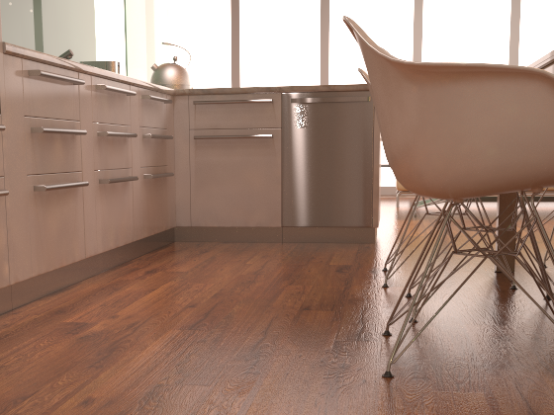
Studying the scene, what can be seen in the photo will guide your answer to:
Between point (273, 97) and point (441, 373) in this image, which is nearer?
point (441, 373)

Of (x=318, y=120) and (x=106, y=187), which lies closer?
(x=106, y=187)

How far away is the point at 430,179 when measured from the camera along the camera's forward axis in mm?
2092

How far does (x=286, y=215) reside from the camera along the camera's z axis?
514 centimetres

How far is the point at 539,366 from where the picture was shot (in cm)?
217

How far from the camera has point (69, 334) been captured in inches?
99.9

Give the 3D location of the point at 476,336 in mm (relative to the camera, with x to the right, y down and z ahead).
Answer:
(569, 371, 2521)

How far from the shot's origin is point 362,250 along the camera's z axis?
473cm

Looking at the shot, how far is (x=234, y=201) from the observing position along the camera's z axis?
5174mm

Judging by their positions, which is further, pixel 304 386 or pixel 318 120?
pixel 318 120

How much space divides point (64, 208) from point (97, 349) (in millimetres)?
1195

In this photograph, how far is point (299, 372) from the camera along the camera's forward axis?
210cm

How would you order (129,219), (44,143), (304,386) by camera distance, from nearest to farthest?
(304,386) < (44,143) < (129,219)

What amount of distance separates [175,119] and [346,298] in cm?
235

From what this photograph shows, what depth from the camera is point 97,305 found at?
303 cm

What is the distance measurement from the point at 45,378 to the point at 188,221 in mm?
3211

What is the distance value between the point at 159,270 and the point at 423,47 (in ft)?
22.1

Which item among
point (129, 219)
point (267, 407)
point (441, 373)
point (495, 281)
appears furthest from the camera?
point (129, 219)

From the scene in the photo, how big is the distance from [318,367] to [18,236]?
1.33 m

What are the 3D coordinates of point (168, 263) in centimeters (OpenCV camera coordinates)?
(-53, 27, 422)

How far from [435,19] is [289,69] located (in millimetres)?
1678

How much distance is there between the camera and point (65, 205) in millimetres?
3430

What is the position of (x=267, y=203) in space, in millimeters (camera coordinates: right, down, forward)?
(-57, -23, 5148)
